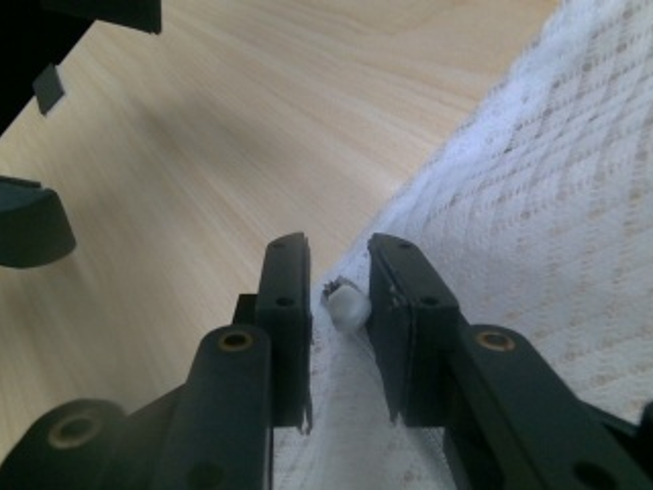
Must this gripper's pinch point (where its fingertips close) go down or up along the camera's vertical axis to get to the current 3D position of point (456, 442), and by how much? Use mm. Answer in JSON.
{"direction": "down", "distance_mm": 24}

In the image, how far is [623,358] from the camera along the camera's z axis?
0.313 feet

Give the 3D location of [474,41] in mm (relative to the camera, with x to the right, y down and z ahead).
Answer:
(48, -67, 149)

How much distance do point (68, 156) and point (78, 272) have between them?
0.09 m

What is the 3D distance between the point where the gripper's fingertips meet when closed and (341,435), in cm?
4.3

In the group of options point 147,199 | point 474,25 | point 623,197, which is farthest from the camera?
point 147,199

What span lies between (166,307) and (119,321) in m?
0.03

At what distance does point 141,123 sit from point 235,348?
0.20 metres

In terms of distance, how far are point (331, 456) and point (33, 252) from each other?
0.09 m

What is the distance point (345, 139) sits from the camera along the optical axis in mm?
158

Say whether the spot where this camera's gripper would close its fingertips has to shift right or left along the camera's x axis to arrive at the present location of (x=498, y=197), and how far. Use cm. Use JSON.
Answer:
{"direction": "right", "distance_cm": 4.4}

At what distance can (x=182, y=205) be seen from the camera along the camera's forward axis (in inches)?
7.39

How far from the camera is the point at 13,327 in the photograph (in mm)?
211

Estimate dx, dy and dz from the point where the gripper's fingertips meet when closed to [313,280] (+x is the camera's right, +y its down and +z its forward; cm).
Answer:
(-0.6, 0.5, 2.9)

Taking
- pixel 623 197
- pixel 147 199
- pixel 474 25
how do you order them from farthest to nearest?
1. pixel 147 199
2. pixel 474 25
3. pixel 623 197

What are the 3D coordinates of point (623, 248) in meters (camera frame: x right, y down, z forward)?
(0.065, 0.001, 0.101)

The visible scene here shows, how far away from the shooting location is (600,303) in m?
0.10

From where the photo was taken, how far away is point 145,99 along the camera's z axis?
0.771 ft

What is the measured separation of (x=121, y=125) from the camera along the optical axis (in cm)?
23.6

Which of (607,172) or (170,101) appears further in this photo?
(170,101)

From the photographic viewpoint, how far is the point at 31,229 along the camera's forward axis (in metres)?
0.09

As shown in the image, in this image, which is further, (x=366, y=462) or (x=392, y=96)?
(x=392, y=96)

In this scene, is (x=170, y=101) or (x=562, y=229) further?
(x=170, y=101)

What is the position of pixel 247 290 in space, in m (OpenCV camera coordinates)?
(-0.028, 0.016, 0.153)

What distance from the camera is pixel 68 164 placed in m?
0.25

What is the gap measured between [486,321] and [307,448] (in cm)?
5.8

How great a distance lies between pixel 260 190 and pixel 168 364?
0.07 m
